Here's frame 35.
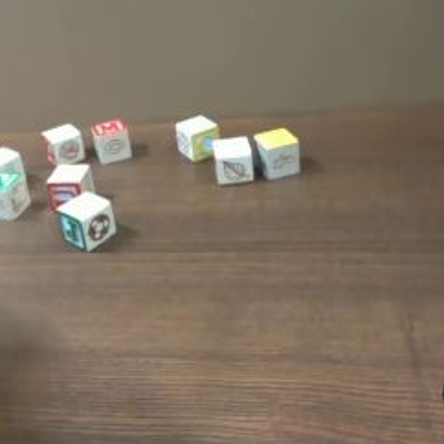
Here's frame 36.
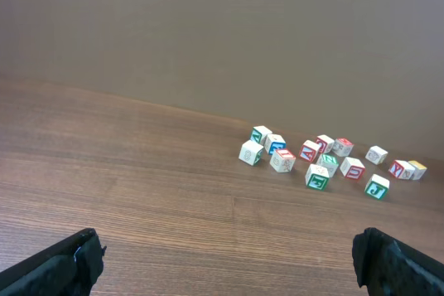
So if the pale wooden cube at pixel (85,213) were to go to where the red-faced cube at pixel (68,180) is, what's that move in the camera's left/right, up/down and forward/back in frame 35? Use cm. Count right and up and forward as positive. (-1.9, +2.1, +4.7)
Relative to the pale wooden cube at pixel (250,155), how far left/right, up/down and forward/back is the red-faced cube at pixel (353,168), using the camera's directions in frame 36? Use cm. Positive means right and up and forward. (+19.8, -2.7, +4.3)
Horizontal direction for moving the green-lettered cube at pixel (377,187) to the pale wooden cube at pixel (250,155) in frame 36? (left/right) left
